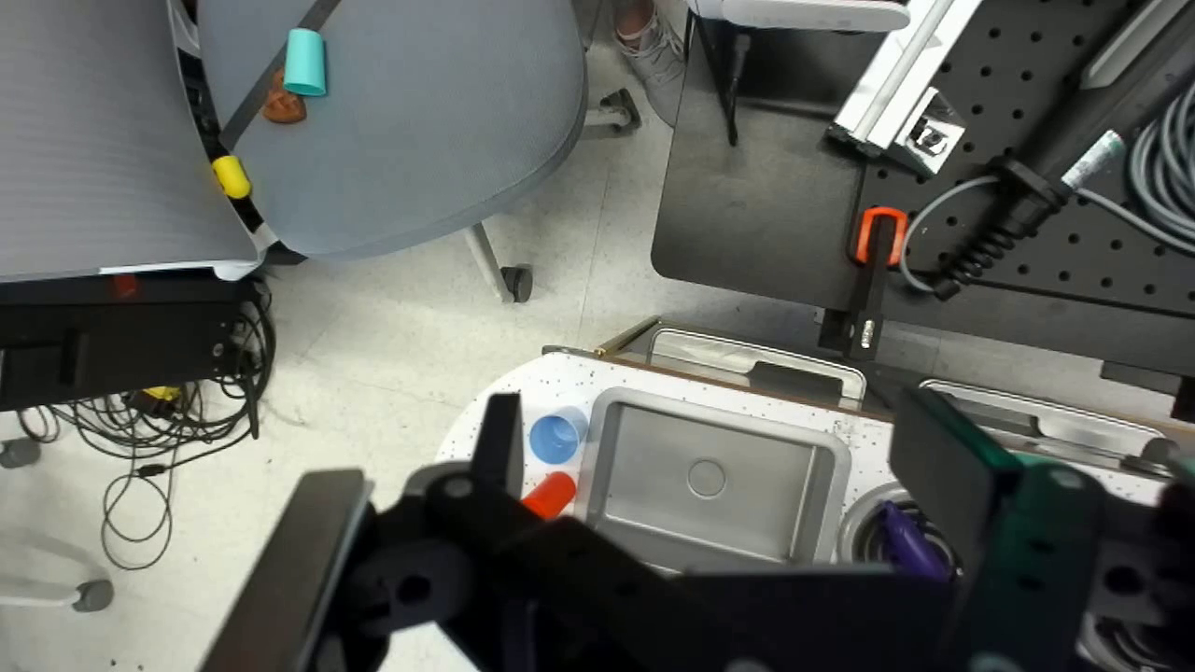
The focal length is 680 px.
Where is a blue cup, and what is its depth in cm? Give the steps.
Location: (557, 430)
Opposite edges: (537, 420), (577, 447)
Apparent span = √((577 − 537)² + (447 − 420)²) = 48 px
Physical span ≈ 4.6 cm
Depth = focal length × physical span / apparent span = 680 × 4.6 / 48 = 65.2 cm
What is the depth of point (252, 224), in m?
0.959
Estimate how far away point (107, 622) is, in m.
1.592
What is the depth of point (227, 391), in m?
1.459
